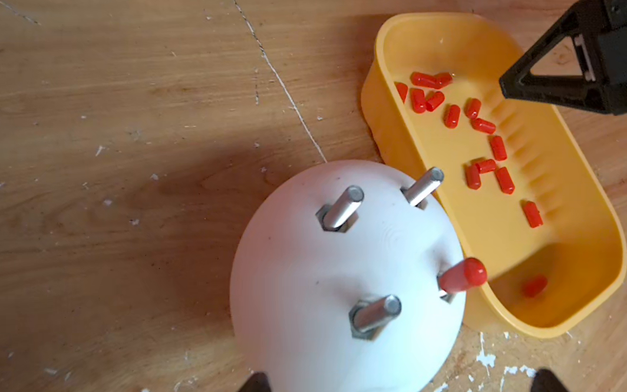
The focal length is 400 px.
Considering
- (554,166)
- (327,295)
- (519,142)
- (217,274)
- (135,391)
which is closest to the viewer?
(327,295)

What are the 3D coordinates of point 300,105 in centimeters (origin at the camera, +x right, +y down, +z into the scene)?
(-0.7, -6.8, 31.7)

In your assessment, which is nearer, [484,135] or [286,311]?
[286,311]

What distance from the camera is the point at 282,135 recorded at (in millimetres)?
303

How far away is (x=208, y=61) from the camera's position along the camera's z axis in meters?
0.309

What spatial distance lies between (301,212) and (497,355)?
0.685 feet

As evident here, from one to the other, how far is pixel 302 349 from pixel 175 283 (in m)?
0.114

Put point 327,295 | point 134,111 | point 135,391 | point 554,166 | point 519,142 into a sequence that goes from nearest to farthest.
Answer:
point 327,295 → point 135,391 → point 134,111 → point 554,166 → point 519,142

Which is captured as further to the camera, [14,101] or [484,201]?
[484,201]

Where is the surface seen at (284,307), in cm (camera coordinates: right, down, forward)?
(-0.9, 4.0, 16.2)

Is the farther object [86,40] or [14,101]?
[86,40]

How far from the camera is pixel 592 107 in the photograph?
22.1 cm

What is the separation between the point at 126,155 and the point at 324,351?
17.8cm

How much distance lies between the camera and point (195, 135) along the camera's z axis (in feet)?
0.933

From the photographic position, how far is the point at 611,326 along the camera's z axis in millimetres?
322

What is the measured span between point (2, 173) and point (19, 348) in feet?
0.283

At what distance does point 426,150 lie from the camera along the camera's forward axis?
1.098 feet

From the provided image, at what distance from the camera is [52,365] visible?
0.224 m

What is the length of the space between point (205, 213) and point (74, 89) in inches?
4.16

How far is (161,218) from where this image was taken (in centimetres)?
26.0

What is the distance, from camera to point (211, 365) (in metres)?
0.239

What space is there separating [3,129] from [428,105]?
0.287 meters

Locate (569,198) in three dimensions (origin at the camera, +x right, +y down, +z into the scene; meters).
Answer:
(0.228, 0.003, 0.314)
